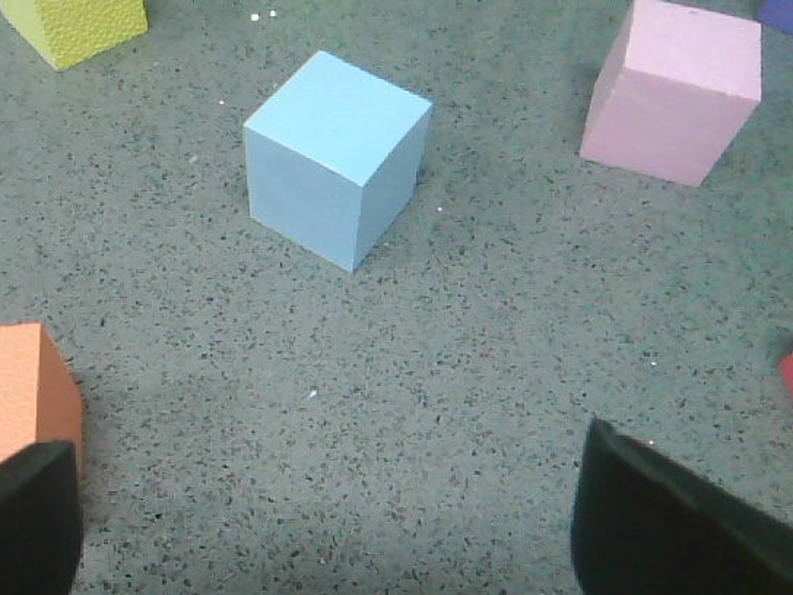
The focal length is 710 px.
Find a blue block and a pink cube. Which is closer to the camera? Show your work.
Blue block: at (333, 145), depth ≈ 29.7 cm
Pink cube: at (678, 86), depth ≈ 33.1 cm
Comparison: 29.7 < 33.1
Closer to the camera: blue block
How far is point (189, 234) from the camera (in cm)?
34.4
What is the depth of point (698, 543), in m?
0.076
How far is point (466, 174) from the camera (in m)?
0.373
